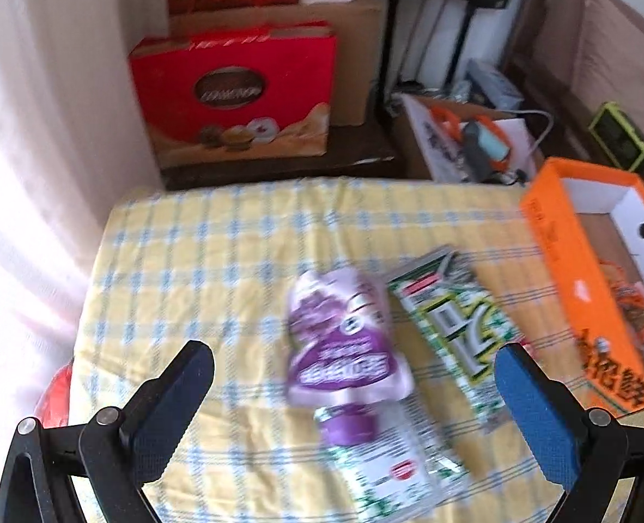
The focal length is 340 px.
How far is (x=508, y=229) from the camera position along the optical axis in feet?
0.982

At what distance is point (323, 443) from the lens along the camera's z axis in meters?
0.194

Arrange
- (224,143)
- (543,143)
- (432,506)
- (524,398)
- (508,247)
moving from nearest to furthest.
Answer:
(524,398)
(432,506)
(508,247)
(224,143)
(543,143)

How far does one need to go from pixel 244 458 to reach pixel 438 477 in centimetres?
12.4

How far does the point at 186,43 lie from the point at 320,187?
0.332m

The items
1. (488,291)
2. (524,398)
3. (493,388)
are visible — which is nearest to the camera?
(524,398)

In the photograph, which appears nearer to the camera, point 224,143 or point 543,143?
point 224,143

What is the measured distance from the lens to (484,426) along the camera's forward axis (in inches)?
7.59

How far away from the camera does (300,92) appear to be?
482 mm

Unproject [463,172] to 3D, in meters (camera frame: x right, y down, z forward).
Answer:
(0.272, -0.172, 0.592)

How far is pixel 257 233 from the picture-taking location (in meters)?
0.281

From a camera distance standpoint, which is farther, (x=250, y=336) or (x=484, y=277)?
(x=484, y=277)

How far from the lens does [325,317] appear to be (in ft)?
0.713

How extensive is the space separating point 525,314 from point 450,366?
97mm

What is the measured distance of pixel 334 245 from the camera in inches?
10.92

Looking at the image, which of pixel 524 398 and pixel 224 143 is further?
pixel 224 143

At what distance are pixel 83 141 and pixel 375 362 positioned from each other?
33.9 centimetres

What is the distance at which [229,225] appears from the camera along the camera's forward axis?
0.285 m

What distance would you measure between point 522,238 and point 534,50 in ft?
2.806

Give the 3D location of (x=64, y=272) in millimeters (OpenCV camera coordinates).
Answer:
(-271, 14, 276)

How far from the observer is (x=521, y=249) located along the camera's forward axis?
0.945ft

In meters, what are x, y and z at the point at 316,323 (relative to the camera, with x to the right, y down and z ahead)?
(-0.004, 0.041, 0.217)

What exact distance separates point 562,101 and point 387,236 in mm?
657
